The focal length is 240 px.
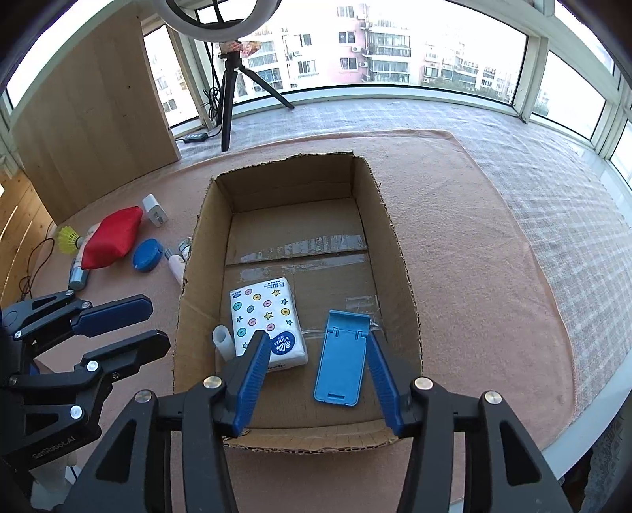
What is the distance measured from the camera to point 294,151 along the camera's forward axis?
1.160 feet

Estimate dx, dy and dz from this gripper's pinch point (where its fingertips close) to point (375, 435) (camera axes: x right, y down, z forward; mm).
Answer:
(39, 74, 8)

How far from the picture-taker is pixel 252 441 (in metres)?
0.132

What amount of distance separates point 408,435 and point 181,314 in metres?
0.173

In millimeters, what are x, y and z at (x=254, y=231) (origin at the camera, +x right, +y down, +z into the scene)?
(-72, -50, 271)

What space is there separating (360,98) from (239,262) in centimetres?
48.6

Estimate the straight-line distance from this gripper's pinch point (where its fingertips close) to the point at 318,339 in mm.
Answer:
80

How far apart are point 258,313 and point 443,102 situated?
65.6 centimetres

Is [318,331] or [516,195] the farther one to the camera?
[516,195]

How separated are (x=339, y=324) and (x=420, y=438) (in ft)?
0.499

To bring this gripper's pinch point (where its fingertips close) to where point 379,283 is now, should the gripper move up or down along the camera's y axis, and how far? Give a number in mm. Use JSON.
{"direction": "up", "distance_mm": 28}

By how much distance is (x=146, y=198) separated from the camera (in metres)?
0.300

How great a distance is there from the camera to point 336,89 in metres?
0.456

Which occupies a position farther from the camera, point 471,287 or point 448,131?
point 448,131

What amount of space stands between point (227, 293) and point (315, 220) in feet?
0.409

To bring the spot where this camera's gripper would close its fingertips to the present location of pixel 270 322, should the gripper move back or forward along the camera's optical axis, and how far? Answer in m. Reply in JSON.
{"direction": "forward", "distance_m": 0.056}

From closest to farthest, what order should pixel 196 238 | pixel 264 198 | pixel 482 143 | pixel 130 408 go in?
pixel 130 408, pixel 196 238, pixel 264 198, pixel 482 143

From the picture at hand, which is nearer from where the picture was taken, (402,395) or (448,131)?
(402,395)

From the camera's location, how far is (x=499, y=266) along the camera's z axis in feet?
0.739

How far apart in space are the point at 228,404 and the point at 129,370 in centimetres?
7.1

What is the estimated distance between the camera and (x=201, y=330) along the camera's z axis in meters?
0.191

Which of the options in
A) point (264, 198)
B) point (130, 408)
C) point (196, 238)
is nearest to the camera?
point (130, 408)

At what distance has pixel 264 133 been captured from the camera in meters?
0.405

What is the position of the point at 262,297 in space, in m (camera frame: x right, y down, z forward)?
(-0.046, 0.020, 0.200)

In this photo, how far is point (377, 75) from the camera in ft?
1.410

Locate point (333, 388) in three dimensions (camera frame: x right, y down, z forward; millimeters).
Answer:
(13, 91, 179)

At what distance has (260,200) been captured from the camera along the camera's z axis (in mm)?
278
